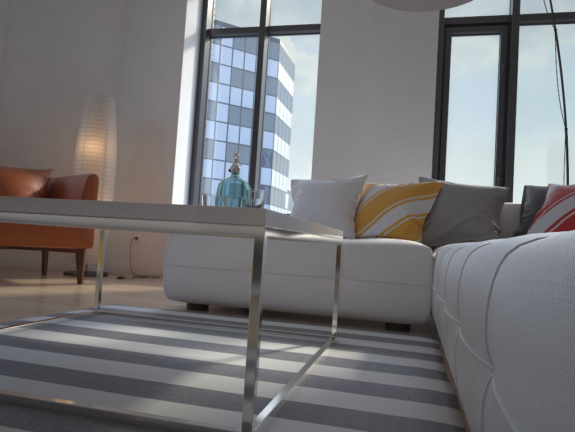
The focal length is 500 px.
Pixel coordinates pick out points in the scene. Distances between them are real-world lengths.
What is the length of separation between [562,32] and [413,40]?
135 centimetres

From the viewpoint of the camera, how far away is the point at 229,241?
2.51 meters

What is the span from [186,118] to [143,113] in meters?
0.40

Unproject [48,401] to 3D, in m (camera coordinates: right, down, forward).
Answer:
(-0.49, 0.38, 1.02)

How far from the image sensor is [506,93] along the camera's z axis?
173 inches

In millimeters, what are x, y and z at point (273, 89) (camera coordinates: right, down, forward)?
(-142, -1251, 4940)

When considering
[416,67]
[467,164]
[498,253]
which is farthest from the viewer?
[467,164]

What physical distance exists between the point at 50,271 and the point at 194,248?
2.53 metres

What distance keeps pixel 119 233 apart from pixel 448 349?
404cm

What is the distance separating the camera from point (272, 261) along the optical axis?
95.8 inches

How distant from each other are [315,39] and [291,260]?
315 cm

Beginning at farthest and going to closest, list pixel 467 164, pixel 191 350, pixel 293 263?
pixel 467 164, pixel 293 263, pixel 191 350

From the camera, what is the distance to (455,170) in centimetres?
447

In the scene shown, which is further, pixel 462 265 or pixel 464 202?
pixel 464 202

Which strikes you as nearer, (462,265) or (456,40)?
(462,265)

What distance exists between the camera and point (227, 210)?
0.95 metres

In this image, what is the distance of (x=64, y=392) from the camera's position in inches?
44.6

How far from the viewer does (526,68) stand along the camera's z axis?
438cm

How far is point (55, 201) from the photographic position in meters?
1.05

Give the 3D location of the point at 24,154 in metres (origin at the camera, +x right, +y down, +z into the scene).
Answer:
(-2.32, -0.54, 4.40)

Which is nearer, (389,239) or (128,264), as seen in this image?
(389,239)

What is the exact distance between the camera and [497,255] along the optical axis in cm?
72

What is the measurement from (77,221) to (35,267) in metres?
3.86
